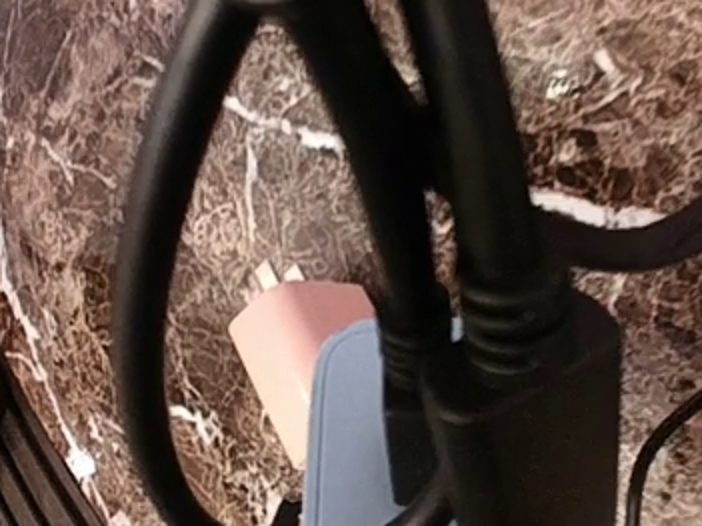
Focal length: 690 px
which one closer to camera, the spot at pixel (x=477, y=343) or the spot at pixel (x=265, y=43)? Answer: The spot at pixel (x=477, y=343).
Range to the spot at pixel (x=629, y=293)? Answer: 15.9 cm.
What's the camera depth reading for the spot at pixel (x=481, y=483)? Answer: 6.8 cm.
The spot at pixel (x=75, y=315) is how far from the camera? Answer: 29.9 cm.
Where along the depth axis is the spot at pixel (x=105, y=205), counting from the camera? Answer: 29.2 cm.
